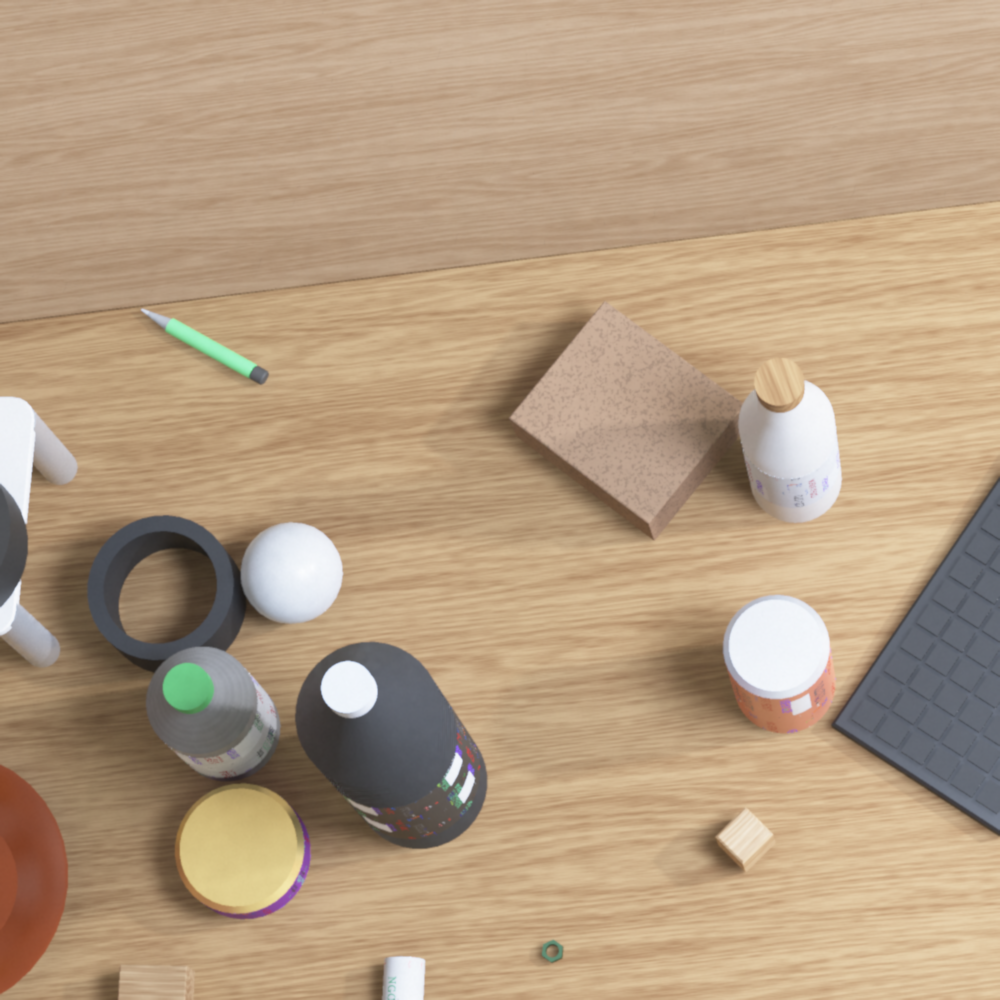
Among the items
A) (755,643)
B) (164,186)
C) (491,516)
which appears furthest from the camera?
(164,186)

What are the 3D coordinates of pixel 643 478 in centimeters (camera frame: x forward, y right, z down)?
(250.4, 9.3, -1.4)

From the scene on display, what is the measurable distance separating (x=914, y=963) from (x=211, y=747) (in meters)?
0.468

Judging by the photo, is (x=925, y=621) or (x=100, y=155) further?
(x=100, y=155)

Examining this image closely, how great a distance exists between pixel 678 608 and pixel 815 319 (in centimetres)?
21.7

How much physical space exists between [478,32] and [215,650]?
51.42 inches

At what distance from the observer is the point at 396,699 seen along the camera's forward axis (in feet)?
7.403

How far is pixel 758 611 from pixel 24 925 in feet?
1.739

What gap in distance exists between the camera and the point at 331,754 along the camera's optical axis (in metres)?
2.273

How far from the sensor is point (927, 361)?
255.1cm

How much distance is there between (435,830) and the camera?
2.458m

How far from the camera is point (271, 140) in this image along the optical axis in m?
3.632

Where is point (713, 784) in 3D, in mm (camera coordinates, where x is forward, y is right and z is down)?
(2497, 139, 185)

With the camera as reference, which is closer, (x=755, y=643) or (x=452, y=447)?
(x=755, y=643)

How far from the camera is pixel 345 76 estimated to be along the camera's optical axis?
363.9 centimetres

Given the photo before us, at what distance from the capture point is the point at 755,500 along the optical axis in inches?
100.05

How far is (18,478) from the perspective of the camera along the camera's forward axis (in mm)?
2479
